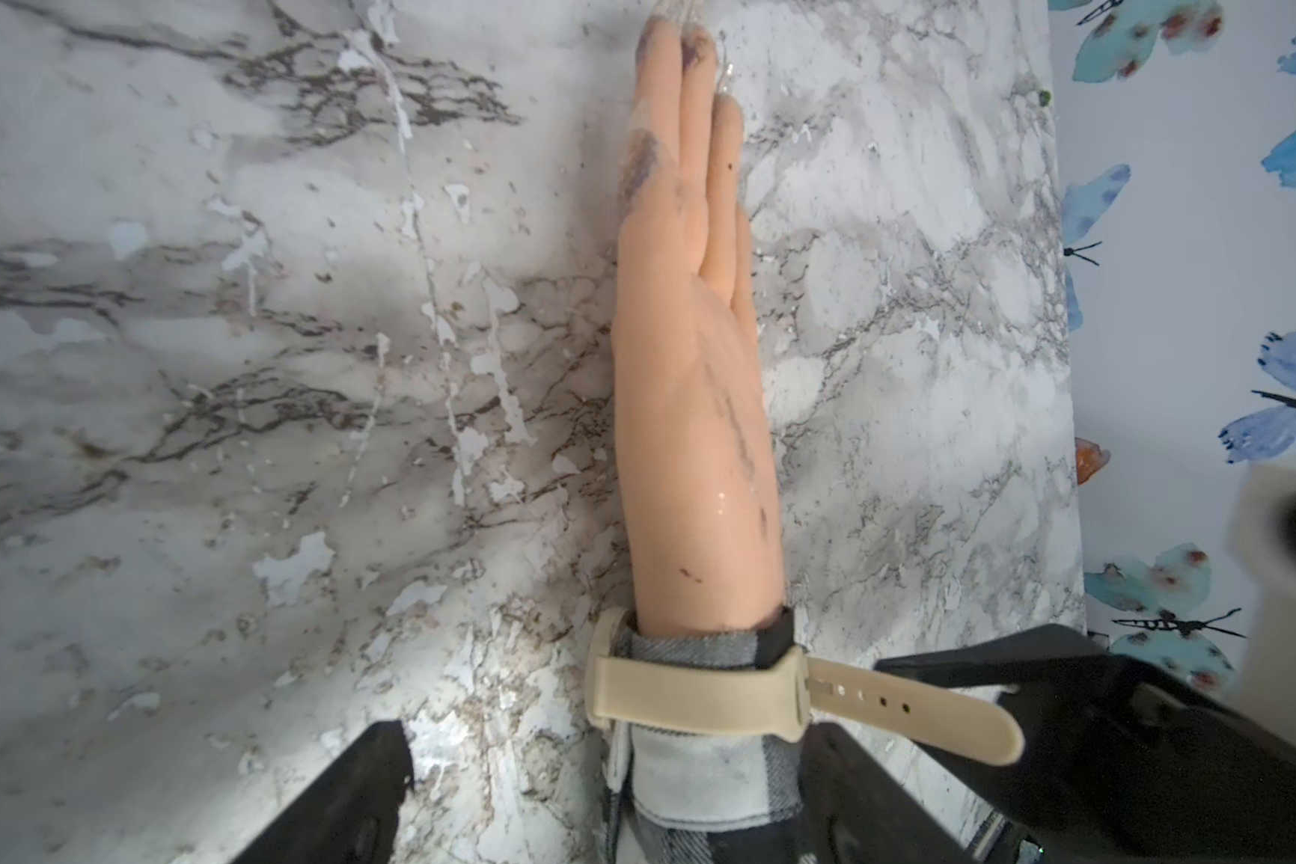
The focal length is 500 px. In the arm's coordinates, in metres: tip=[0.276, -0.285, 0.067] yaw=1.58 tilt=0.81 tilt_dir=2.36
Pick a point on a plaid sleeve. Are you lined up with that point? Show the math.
Plaid sleeve: at (699, 785)
Where the gripper would land if it went straight down: (480, 663)
Error right in the image ≈ 0.043 m
Error up in the image ≈ -0.027 m
Image right, in the arm's axes = (cos(yaw), sin(yaw)) = (cos(1.58), sin(1.58)) = (-0.009, 1.000)
Image up, in the arm's axes = (-sin(yaw), cos(yaw)) = (-1.000, -0.009)
Move = error right × image right + error up × image up = 0.043 × (-0.009, 1.000) + (-0.027) × (-1.000, -0.009) = (0.027, 0.043) m
New position = tip + move = (0.276, -0.285) + (0.027, 0.043) = (0.303, -0.242) m
Length of the move = √(0.027² + 0.043²) = 0.051 m
Lined up (within 0.02 m)? 0.051 ≥ 0.02, so no
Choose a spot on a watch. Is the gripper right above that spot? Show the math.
Watch: at (691, 701)
Where the gripper would land if it went straight down: (480, 663)
Error right in the image ≈ 0.037 m
Error up in the image ≈ -0.005 m
Image right, in the arm's axes = (cos(yaw), sin(yaw)) = (cos(1.58), sin(1.58)) = (-0.009, 1.000)
Image up, in the arm's axes = (-sin(yaw), cos(yaw)) = (-1.000, -0.009)
Move = error right × image right + error up × image up = 0.037 × (-0.009, 1.000) + (-0.005) × (-1.000, -0.009) = (0.005, 0.037) m
New position = tip + move = (0.276, -0.285) + (0.005, 0.037) = (0.281, -0.248) m
Length of the move = √(0.005² + 0.037²) = 0.037 m
Lined up (within 0.02 m)? 0.037 ≥ 0.02, so no
